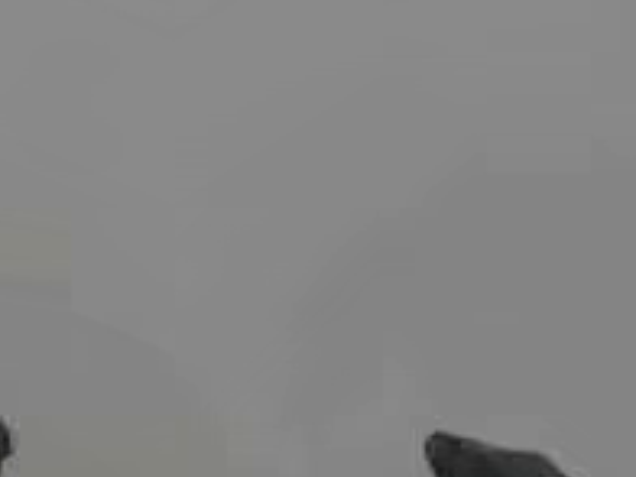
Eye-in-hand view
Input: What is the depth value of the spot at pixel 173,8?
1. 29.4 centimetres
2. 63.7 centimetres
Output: 2
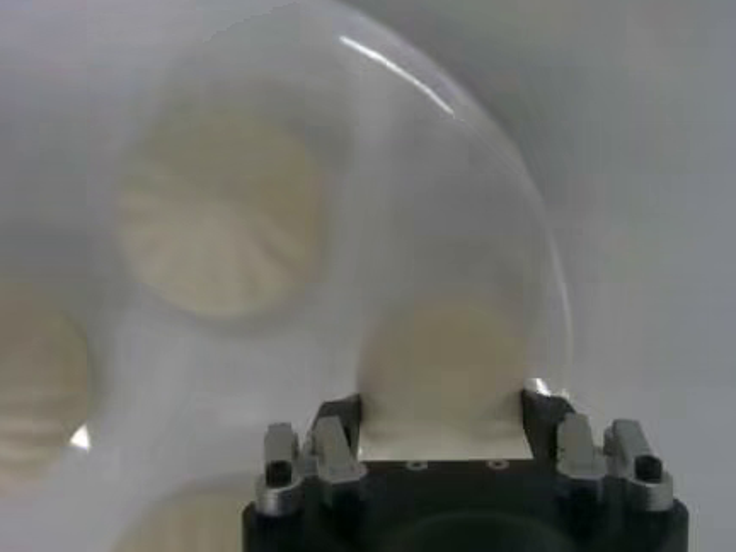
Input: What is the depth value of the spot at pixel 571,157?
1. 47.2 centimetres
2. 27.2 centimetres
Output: 2
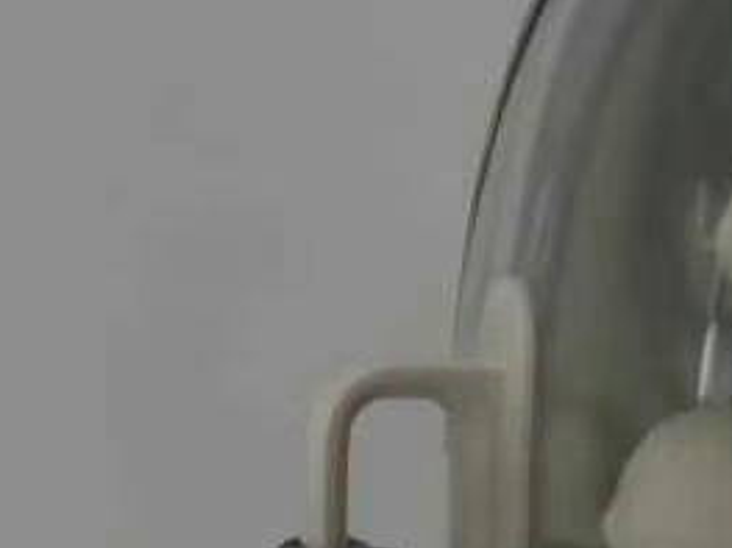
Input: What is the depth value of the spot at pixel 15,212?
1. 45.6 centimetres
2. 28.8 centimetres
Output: 1
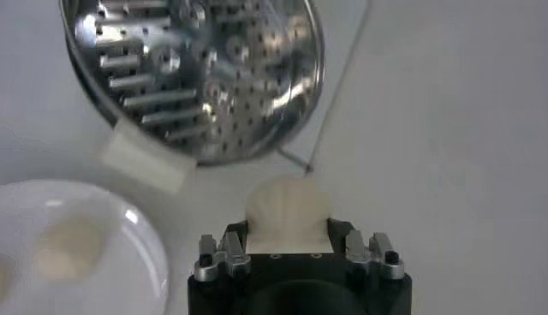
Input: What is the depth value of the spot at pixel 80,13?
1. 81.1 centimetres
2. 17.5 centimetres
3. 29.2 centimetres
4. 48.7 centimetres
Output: 3
